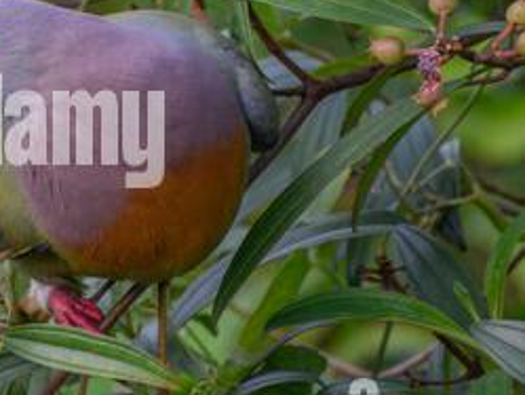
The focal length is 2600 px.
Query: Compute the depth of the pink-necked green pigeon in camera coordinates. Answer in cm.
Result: approx. 84.5 cm
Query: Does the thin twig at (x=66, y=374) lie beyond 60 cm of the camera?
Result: yes
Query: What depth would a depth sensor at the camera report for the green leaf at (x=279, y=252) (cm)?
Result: approx. 92.5 cm
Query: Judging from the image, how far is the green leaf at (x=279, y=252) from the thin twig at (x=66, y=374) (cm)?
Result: approx. 12.2 cm
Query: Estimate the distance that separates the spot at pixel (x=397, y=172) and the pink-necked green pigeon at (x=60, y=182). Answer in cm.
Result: approx. 19.1 cm
